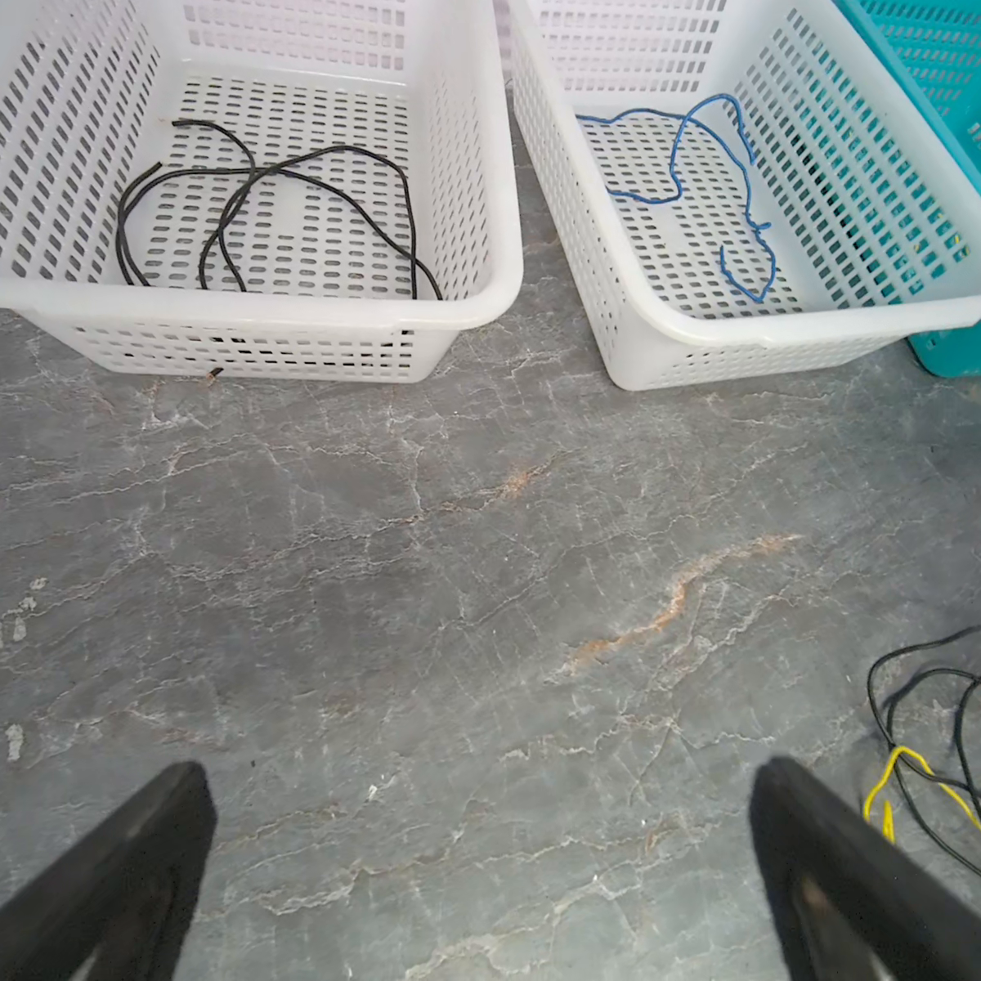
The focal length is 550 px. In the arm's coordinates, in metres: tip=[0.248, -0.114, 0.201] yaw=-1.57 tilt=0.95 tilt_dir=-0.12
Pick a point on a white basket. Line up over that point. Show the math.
White basket: pixel (71, 87)
Where the gripper would land: (398, 793)
Offset right in the image ≈ -0.211 m
Offset up in the image ≈ 0.338 m
Image right, in the arm's axes = (cos(yaw), sin(yaw)) = (cos(-1.57), sin(-1.57)) = (0.001, -1.000)
Image up, in the arm's axes = (-sin(yaw), cos(yaw)) = (1.000, 0.001)
Move = offset right * image right + offset up * image up = -0.211 * (0.001, -1.000) + 0.338 * (1.000, 0.001) = (0.338, 0.211) m
Goal = tip + move = (0.248, -0.114) + (0.338, 0.211) = (0.586, 0.097) m
Distance to move = sqrt(0.338^2 + 0.211^2) = 0.398 m
Lined up before the move (within 0.02 m)? 0.398 >= 0.02, so no
